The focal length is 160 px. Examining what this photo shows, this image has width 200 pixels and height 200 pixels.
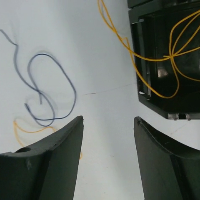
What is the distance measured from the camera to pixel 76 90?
300 mm

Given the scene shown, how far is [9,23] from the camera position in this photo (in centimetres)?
29.0

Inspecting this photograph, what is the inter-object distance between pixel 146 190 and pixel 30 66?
11.56 inches

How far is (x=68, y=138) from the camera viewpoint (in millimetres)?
98

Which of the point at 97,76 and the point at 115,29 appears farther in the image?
the point at 97,76

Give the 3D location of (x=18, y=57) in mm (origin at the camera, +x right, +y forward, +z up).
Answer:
(-152, 313, 80)

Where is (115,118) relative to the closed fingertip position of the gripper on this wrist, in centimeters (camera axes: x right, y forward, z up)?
(2.1, 14.8, -1.7)

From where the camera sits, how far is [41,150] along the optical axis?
0.076 m

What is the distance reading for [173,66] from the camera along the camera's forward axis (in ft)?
0.723

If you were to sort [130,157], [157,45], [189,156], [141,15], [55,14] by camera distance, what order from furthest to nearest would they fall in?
[130,157]
[55,14]
[157,45]
[141,15]
[189,156]

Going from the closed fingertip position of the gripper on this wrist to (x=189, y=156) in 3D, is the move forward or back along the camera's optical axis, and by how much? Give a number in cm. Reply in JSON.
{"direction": "back", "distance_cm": 8.9}

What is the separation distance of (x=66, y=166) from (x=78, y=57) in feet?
0.690

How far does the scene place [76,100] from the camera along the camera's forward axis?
30.9 cm

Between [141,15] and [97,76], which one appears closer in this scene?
[141,15]

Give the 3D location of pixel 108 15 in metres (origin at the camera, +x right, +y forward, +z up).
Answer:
(0.013, 0.230, 0.119)

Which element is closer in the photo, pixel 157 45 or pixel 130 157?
pixel 157 45

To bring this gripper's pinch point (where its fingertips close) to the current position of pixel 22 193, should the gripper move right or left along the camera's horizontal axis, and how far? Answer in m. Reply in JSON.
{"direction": "left", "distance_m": 0.033}

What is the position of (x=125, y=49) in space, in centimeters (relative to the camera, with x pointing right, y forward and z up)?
(3.8, 24.1, 7.5)

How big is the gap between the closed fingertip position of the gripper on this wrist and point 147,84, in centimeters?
8.4

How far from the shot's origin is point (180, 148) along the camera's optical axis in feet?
0.245

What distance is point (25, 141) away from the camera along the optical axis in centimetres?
41.2

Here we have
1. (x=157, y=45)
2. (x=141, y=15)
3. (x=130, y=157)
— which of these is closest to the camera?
(x=141, y=15)

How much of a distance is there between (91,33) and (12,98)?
0.764 feet

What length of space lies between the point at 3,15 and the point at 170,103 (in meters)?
0.307

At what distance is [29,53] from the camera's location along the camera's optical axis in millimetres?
302

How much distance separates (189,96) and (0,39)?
33.7 cm

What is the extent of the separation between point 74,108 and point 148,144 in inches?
9.37
